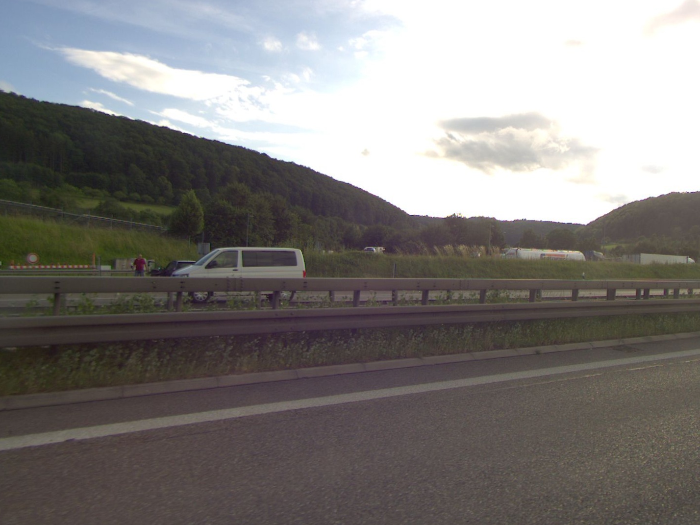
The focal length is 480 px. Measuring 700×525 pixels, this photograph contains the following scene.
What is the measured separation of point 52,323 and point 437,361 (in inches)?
194

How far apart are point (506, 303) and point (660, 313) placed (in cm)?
549

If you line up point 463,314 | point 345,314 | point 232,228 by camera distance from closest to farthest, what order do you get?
point 345,314
point 463,314
point 232,228

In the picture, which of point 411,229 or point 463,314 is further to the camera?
point 411,229

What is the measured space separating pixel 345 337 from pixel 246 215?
6436 cm

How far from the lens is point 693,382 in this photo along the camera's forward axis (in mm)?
6036

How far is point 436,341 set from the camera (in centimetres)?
783

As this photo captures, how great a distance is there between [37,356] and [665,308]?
13003mm

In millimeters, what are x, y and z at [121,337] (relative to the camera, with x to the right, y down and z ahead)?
(-2907, 930, 6452)

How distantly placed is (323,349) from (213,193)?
65.2 m

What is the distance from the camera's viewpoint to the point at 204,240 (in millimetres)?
54591

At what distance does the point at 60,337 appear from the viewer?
5.66 metres

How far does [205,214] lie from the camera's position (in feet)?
216

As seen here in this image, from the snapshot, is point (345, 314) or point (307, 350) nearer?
point (307, 350)

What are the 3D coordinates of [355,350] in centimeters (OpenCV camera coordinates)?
(9, 124, 706)

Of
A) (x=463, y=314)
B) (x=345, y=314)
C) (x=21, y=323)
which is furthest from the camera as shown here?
(x=463, y=314)

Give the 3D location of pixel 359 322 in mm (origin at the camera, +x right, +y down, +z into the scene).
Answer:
(159, 870, 7301)

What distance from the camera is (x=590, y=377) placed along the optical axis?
6290 millimetres

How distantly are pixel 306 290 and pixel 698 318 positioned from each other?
10.0 metres

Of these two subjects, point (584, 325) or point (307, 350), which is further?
point (584, 325)

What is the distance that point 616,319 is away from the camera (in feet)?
33.8

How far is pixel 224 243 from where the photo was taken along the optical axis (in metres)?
68.0

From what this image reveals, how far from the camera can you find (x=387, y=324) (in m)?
8.04
